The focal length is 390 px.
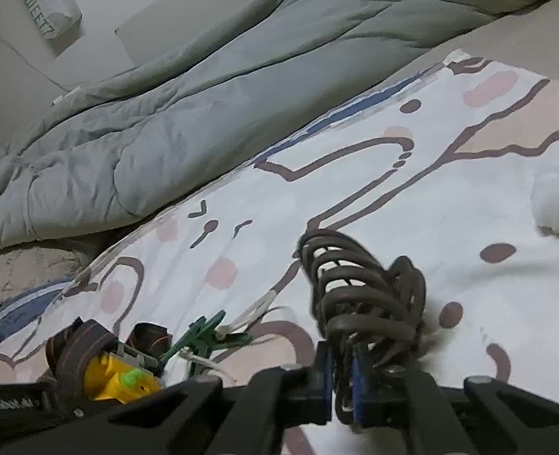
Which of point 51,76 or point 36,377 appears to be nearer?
point 36,377

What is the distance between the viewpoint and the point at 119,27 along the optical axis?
102.6 centimetres

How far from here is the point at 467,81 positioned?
364mm

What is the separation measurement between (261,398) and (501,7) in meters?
0.766

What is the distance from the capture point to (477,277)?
18.8 centimetres

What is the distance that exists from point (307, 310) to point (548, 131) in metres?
0.220

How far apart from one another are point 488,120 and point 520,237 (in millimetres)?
157

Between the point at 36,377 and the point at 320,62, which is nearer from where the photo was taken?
the point at 36,377

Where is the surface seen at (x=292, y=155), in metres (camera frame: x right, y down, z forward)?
(0.013, -0.079, 0.428)

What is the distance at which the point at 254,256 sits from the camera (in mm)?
338

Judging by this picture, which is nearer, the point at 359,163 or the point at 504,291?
the point at 504,291

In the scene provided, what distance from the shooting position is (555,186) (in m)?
0.171

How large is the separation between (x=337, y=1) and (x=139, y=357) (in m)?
0.631

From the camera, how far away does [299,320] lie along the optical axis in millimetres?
244

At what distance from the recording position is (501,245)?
0.193m

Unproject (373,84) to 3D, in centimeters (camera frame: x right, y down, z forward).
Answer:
(14.3, -23.1, 59.0)

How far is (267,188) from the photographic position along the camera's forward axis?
41.1 cm
